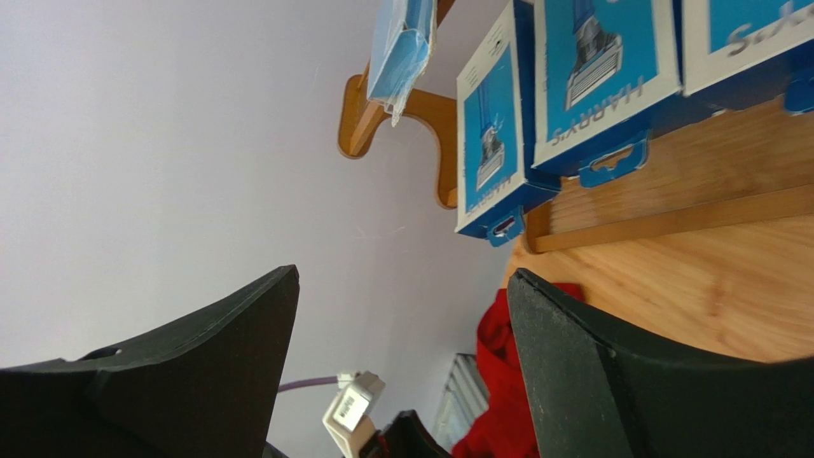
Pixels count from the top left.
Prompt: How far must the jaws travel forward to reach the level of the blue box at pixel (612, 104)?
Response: I'd say 4.7 inches.

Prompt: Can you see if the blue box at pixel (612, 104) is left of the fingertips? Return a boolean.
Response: False

